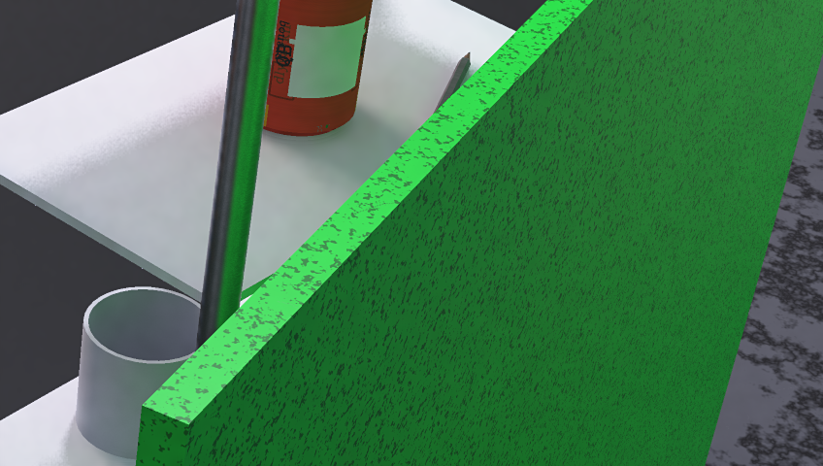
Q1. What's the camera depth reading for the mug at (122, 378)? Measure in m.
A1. 1.38 metres

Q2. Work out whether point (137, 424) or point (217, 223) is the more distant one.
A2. Point (137, 424)

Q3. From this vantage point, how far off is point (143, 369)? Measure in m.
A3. 1.37 metres

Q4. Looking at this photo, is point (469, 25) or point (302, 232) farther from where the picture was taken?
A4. Point (469, 25)

